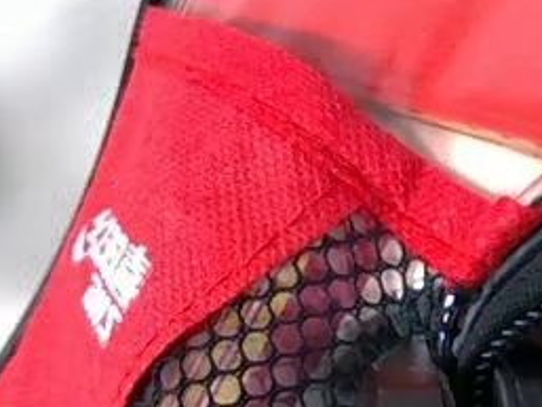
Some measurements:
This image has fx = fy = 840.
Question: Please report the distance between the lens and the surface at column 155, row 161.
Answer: around 12.7 centimeters

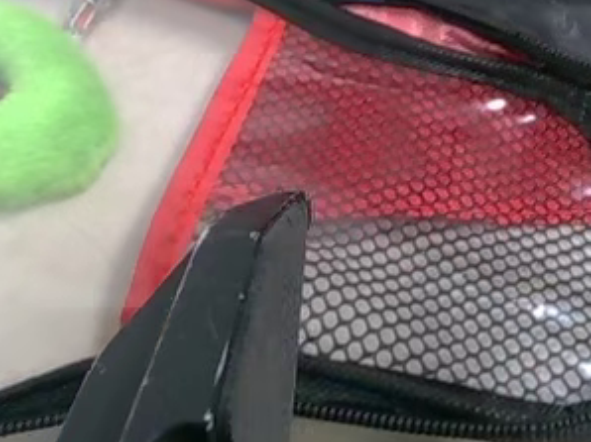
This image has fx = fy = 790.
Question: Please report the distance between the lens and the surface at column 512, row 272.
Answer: around 17.6 centimeters

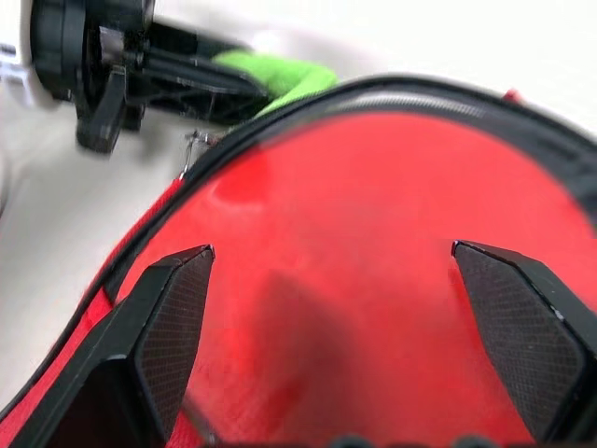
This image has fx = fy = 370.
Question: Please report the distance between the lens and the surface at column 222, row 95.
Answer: around 16.6 centimeters

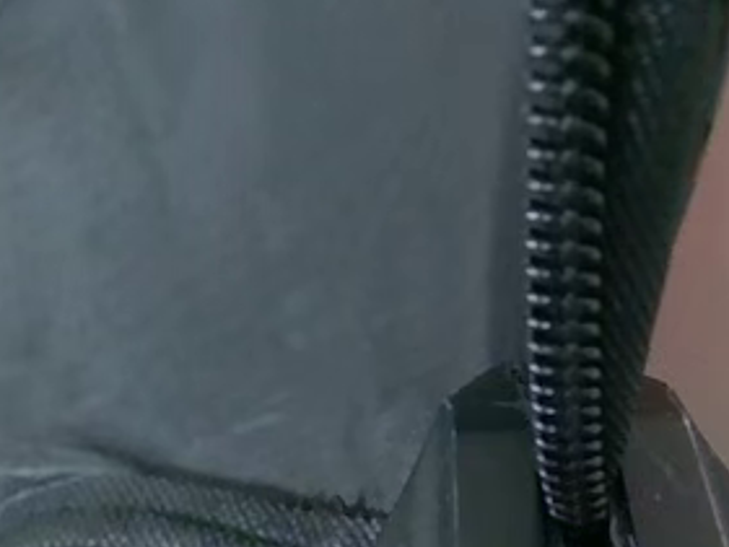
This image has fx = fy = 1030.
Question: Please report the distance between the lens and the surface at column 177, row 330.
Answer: around 14.6 centimeters

